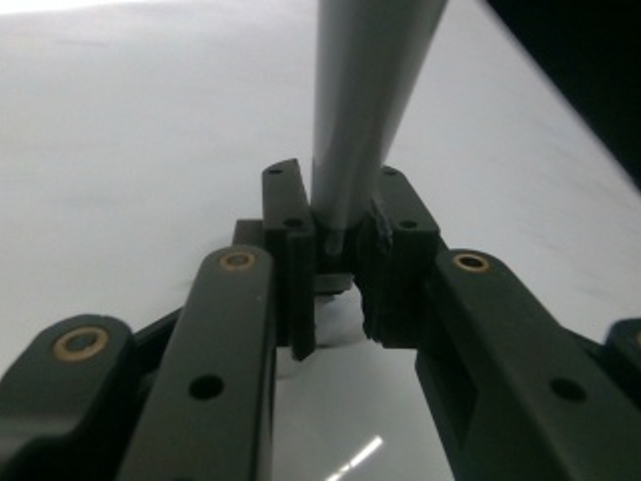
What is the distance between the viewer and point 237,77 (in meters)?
0.140

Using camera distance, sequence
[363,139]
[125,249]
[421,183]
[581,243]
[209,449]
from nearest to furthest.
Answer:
[209,449]
[363,139]
[125,249]
[421,183]
[581,243]

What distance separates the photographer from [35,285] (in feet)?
0.300

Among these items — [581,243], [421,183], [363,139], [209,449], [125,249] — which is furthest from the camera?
[581,243]

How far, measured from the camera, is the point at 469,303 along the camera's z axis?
6.8 cm

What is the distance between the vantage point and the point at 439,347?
7.9 centimetres

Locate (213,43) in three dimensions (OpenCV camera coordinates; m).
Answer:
(-0.036, -0.066, 0.143)

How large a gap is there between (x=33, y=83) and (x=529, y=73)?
211mm

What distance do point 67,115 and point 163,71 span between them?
0.106ft

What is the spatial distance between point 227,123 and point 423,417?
10.0cm

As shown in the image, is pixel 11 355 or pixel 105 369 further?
pixel 11 355

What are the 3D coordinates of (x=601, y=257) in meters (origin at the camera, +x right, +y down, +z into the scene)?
(0.110, 0.007, 0.174)

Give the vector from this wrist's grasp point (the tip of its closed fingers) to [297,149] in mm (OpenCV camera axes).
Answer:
(-7, -24, 29)

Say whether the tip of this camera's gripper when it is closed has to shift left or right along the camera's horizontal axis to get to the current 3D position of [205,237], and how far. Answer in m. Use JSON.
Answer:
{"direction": "left", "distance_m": 0.030}

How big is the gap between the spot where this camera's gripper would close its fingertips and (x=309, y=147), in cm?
4.1

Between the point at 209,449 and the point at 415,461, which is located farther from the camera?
the point at 415,461

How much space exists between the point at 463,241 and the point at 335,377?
68 mm

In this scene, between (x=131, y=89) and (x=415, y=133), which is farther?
(x=415, y=133)

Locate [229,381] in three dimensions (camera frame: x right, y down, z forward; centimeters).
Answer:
(-1.1, 1.7, 5.3)

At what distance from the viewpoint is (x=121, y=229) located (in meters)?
0.104

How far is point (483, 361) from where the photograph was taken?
0.201 ft

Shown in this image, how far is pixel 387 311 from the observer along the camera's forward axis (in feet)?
0.286

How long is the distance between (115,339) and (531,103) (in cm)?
20.7

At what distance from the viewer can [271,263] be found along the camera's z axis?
0.076 meters

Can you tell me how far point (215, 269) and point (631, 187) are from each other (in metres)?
0.211

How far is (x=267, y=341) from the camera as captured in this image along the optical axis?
0.197 ft

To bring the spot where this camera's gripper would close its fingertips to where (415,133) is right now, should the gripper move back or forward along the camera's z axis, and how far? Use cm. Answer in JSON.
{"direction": "forward", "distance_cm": 5.5}
